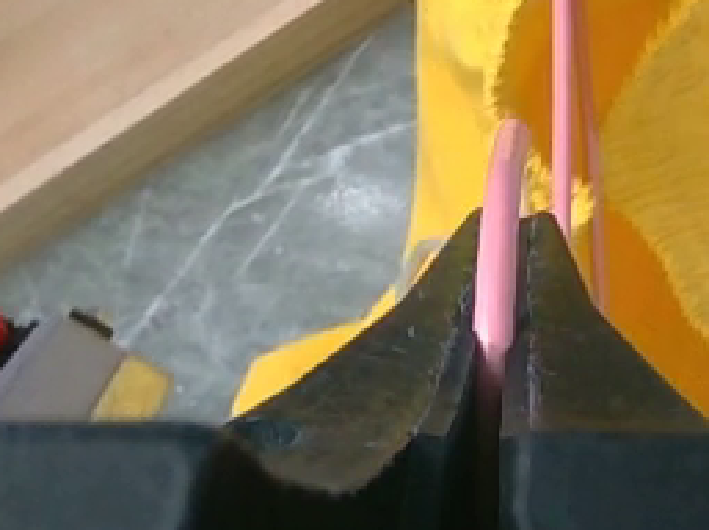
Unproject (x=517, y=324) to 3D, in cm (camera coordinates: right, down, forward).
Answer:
(1.5, 0.5, 10.1)

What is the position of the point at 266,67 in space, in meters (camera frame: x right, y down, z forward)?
(-0.048, -0.109, 0.607)

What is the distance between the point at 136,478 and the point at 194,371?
59.1 cm

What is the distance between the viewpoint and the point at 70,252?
2.181 feet

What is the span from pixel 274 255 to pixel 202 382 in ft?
0.250

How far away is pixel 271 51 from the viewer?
59.6 centimetres

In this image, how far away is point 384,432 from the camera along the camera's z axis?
0.258 feet

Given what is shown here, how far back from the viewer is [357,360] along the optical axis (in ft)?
0.310

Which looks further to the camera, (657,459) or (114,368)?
(114,368)

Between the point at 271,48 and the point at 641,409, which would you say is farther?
the point at 271,48

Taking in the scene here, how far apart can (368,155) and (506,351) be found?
513 mm

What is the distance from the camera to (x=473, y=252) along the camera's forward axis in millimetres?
124

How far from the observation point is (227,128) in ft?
2.102

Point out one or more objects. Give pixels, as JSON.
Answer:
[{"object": "hanger", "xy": [566, 40]}, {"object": "shorts", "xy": [680, 40]}]

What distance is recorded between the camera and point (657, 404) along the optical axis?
8.2 centimetres

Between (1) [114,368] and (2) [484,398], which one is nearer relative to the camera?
(2) [484,398]

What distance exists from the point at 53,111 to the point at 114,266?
109 millimetres

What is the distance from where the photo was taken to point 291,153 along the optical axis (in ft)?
2.043
